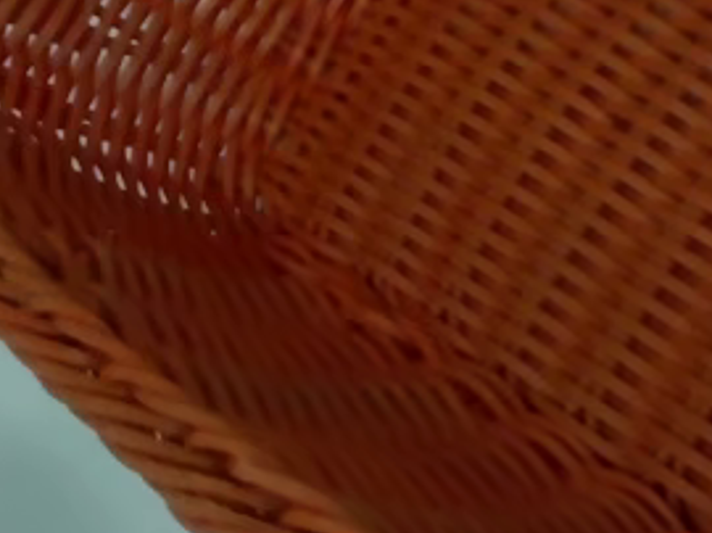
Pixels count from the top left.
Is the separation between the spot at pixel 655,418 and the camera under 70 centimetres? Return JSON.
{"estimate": true}
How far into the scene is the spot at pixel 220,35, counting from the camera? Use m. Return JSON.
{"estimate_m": 0.370}
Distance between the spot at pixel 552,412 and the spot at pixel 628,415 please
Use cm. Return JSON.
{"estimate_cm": 1.5}
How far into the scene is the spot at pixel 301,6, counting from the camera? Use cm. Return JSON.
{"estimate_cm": 37.6}
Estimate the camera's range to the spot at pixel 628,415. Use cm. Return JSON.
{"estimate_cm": 28.4}
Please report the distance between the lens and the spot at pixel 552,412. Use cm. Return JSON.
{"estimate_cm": 29.1}
